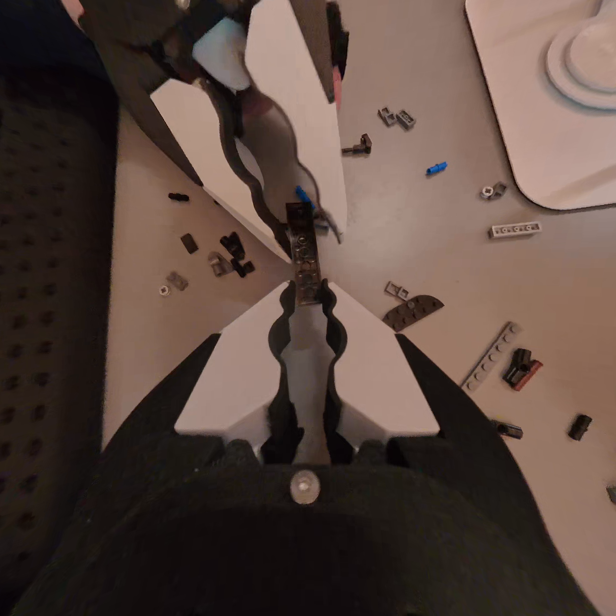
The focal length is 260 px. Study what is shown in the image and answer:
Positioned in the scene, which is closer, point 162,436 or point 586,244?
point 162,436

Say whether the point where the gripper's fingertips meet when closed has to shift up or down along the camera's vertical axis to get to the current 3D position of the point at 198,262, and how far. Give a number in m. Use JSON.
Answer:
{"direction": "up", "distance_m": 0.022}

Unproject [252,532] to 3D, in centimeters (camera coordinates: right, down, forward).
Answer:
(-0.9, 3.8, 4.4)

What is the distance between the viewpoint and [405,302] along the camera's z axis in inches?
7.33

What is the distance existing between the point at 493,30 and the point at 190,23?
26.2 centimetres

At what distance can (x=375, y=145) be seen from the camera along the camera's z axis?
213mm

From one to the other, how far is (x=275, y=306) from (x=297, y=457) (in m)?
0.120

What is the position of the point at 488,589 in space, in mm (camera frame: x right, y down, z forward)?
(27, 42, 38)

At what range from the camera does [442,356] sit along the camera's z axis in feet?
0.579

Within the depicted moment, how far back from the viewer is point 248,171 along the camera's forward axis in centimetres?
14.6

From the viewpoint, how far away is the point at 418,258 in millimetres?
191

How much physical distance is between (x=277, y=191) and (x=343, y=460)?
0.207 meters

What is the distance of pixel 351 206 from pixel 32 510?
0.295 metres

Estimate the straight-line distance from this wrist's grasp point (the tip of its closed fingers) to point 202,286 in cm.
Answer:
9.8

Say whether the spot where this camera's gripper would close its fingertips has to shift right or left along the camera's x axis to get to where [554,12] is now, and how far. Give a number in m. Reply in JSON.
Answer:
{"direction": "right", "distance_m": 0.204}

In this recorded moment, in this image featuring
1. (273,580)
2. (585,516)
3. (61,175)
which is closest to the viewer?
(273,580)

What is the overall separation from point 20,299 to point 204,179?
0.181 m

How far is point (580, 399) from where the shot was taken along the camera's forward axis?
16.3 cm

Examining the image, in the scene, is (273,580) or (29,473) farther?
(29,473)

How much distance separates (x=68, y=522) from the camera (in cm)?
16.4

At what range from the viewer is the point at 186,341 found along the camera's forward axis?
19.6cm

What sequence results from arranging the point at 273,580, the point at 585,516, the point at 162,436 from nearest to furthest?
1. the point at 273,580
2. the point at 162,436
3. the point at 585,516

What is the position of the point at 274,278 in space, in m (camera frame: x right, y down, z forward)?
(-0.026, -0.022, 0.199)

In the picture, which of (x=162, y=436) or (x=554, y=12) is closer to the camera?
(x=162, y=436)

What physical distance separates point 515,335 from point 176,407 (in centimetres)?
20.0

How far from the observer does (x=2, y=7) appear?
19.1 centimetres

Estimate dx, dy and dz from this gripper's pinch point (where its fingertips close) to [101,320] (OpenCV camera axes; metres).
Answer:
(-0.161, 0.024, 0.048)
